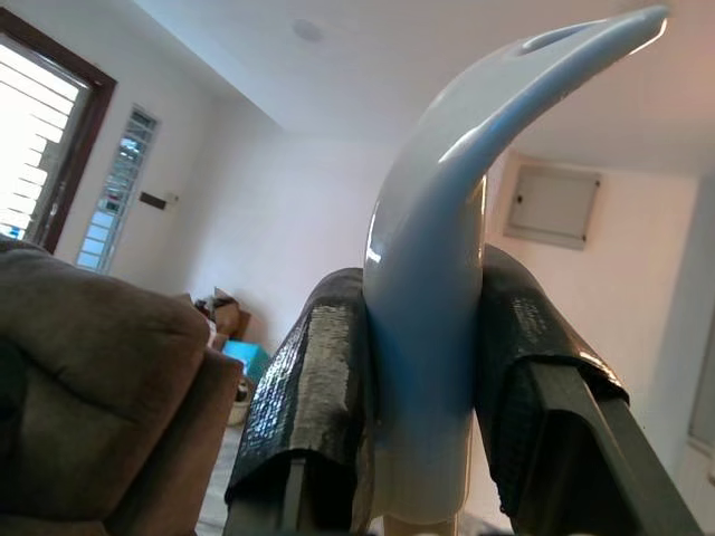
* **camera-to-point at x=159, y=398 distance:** 0.850 m
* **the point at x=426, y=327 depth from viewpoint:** 0.073 m
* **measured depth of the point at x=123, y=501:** 0.852 m
